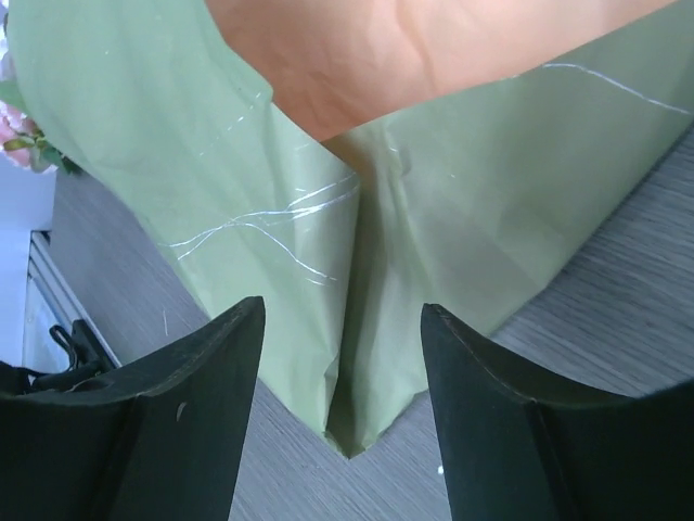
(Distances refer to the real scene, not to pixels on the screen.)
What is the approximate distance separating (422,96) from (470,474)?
6.64 inches

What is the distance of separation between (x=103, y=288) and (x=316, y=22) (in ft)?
1.259

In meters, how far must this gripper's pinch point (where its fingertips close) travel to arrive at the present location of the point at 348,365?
0.095

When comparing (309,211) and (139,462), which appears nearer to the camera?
(139,462)

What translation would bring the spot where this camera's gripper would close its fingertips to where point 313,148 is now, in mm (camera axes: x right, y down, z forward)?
(-11, -61, 15)

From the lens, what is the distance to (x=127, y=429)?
59mm

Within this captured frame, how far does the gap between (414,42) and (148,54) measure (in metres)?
0.146

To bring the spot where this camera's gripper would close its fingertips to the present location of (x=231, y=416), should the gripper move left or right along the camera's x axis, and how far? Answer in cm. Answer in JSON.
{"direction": "left", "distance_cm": 2.8}

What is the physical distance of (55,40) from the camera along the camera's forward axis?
0.284 metres

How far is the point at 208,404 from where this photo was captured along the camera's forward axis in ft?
0.303

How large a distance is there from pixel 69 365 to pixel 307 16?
47.0cm

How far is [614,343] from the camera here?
15.9 cm

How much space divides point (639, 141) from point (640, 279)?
1.93 inches

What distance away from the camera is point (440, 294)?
193 millimetres

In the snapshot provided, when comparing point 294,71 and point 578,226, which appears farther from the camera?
point 294,71

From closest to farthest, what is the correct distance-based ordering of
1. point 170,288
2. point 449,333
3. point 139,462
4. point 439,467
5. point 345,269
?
1. point 139,462
2. point 449,333
3. point 345,269
4. point 439,467
5. point 170,288

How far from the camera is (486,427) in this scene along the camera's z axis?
0.262ft

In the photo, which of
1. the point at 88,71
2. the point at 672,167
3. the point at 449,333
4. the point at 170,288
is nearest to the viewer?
the point at 449,333

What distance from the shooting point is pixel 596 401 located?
0.063 meters

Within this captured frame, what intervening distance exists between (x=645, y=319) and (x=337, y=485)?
0.639 ft

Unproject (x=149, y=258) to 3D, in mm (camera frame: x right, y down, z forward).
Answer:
(-187, -1, 396)

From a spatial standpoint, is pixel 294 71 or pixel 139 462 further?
pixel 294 71

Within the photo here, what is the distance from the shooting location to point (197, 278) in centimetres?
25.6

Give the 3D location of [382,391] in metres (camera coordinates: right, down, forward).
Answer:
(0.018, 0.071, 0.231)

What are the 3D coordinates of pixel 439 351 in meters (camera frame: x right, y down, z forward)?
(0.026, 0.026, 0.120)

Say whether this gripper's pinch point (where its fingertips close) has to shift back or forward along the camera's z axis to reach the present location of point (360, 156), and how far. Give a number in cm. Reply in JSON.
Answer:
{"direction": "forward", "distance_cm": 2.9}

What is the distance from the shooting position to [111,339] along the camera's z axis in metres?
0.470
